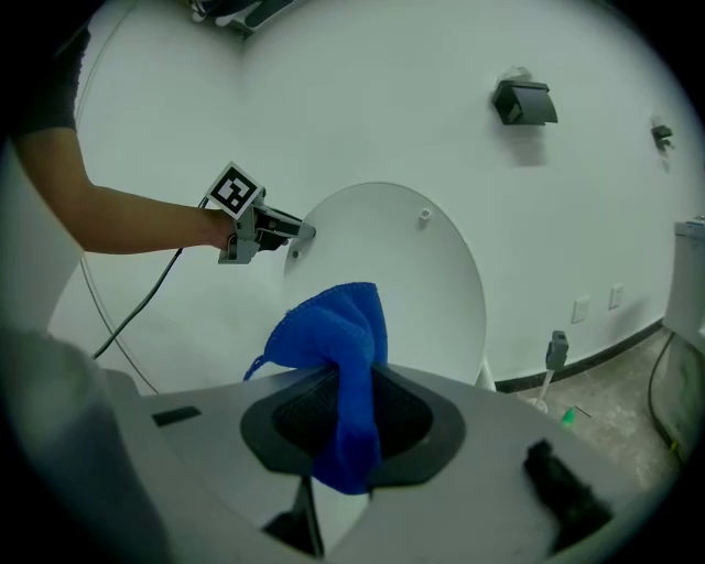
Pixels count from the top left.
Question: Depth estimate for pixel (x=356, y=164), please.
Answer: 490 millimeters

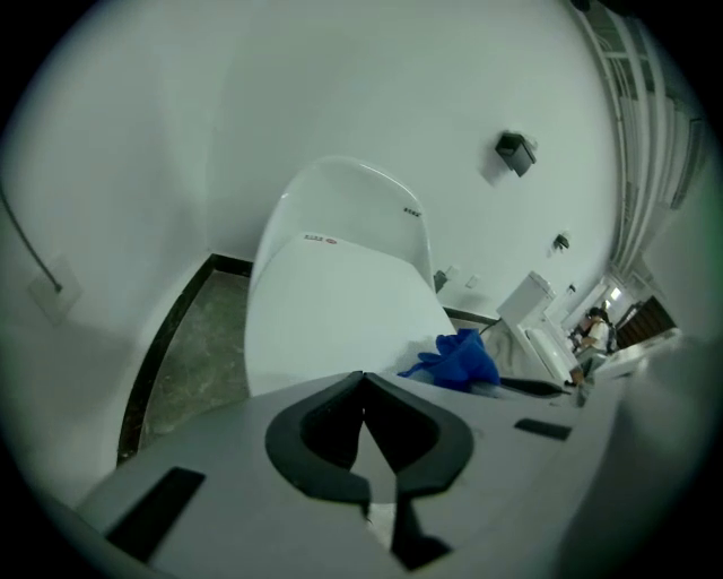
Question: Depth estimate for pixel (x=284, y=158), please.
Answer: 473 millimeters

